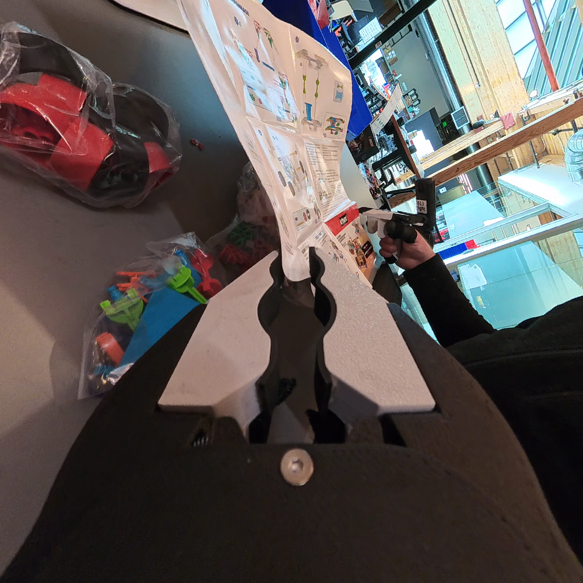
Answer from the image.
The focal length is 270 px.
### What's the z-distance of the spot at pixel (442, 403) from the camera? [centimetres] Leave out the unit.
6.4

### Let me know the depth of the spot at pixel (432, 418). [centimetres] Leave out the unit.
6.1

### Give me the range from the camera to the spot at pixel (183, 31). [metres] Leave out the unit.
0.323

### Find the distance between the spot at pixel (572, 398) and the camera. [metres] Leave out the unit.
0.260

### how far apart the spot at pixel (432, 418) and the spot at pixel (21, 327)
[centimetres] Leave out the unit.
18.1

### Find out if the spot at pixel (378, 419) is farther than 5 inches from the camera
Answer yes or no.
No.

